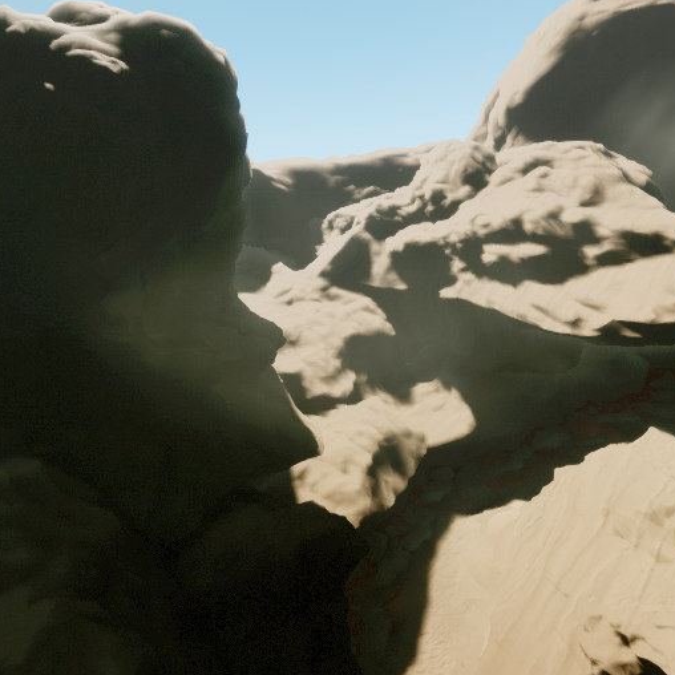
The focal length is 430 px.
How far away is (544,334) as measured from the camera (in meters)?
35.9

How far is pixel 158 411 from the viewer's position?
707 inches

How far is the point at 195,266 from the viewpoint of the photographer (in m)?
22.6

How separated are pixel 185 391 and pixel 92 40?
59.3ft

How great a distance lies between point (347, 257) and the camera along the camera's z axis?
47.7 m

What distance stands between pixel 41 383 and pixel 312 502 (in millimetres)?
13707

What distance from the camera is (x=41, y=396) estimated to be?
54.2ft

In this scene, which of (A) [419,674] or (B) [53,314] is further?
(A) [419,674]

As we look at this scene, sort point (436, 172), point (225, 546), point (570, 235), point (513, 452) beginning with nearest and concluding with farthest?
point (225, 546), point (570, 235), point (513, 452), point (436, 172)

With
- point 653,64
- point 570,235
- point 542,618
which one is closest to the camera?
point 542,618

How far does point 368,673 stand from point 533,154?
41748mm

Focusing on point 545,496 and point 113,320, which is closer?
point 113,320

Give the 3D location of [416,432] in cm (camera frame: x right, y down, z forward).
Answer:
(625, 734, 3345)

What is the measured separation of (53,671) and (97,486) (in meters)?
7.61

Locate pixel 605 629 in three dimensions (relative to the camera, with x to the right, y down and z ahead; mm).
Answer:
(9922, 10725, 15932)

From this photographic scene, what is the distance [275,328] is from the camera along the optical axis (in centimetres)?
2580

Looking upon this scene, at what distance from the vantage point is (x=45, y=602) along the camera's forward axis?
10.8 meters

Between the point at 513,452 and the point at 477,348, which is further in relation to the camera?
the point at 477,348

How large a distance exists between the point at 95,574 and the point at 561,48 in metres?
89.9

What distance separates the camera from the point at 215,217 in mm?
22965

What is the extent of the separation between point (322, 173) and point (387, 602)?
64.5m

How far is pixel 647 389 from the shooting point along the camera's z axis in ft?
152

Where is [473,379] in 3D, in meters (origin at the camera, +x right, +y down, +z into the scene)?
(12.41, 3.71, 38.30)
